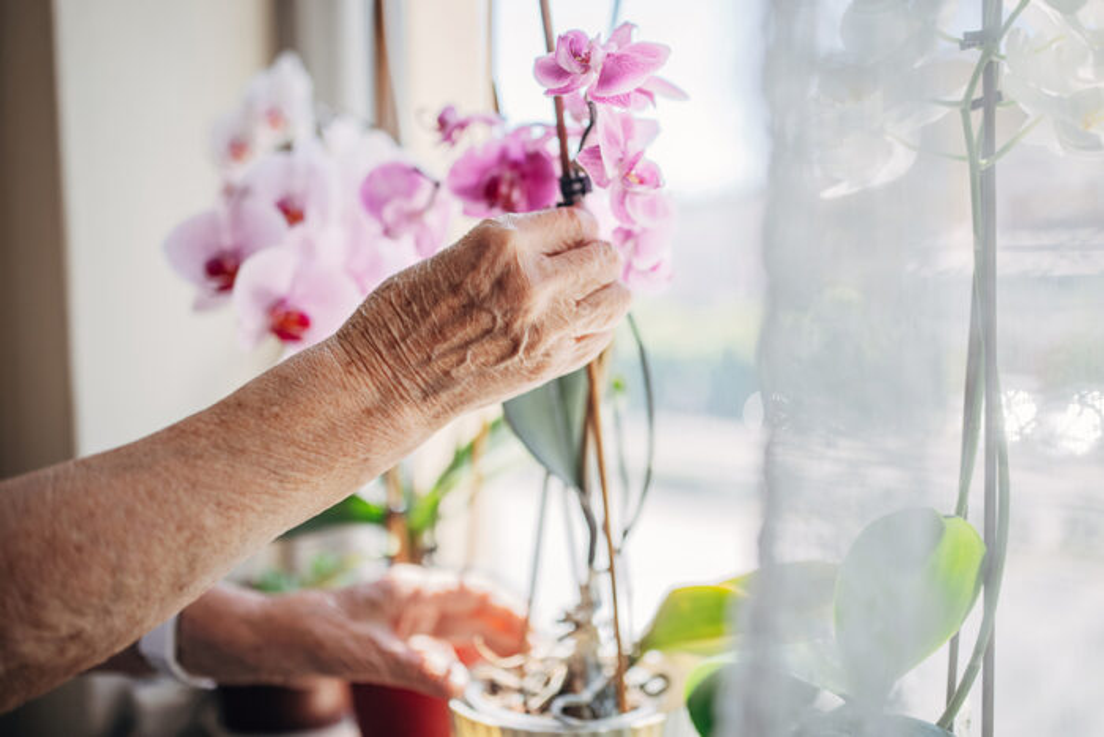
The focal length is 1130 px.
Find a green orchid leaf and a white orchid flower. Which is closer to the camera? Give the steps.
Green orchid leaf: pixel (723, 600), depth: about 66.1 cm
White orchid flower: pixel (877, 119), depth: about 50.1 cm
Compare the depths: 50.1 < 66.1
Closer to the camera: white orchid flower
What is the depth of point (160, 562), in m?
0.553
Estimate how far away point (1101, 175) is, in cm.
48.0
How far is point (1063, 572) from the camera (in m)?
0.484
